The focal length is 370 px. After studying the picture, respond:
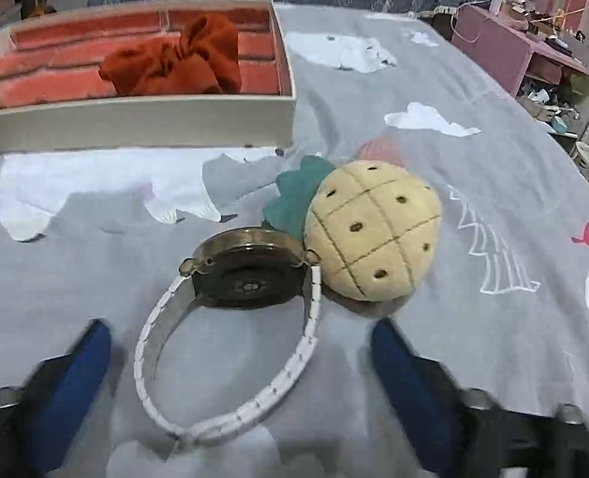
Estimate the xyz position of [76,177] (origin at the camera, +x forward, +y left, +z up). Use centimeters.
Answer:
(18.1, 12.1, 3.4)

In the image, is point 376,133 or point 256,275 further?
point 376,133

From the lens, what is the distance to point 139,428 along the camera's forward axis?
0.105 meters

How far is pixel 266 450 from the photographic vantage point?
0.107 metres

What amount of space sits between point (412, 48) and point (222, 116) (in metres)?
0.283

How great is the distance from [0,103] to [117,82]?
5.16 inches

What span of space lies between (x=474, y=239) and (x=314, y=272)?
4.10 inches

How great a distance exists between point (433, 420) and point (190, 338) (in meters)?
0.091

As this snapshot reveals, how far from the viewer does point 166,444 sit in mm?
104

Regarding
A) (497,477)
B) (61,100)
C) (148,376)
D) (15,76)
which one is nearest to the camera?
(497,477)

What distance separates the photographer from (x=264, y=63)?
29.3 cm

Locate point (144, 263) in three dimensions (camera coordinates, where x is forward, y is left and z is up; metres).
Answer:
(0.151, 0.064, -0.011)

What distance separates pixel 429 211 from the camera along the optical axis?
0.456 ft

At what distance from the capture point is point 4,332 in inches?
4.56

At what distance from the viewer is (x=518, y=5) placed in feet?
4.271

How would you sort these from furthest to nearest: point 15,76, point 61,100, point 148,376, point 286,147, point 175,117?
point 15,76, point 61,100, point 286,147, point 175,117, point 148,376

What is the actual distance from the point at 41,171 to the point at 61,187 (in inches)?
1.01

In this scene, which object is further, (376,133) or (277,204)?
(376,133)

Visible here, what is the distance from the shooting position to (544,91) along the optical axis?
1.388 metres

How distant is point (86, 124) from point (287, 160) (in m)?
0.120

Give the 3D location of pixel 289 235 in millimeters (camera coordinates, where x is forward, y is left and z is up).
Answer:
(130, 2, 1)

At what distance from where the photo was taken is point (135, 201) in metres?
0.174

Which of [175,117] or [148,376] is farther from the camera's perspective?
[175,117]
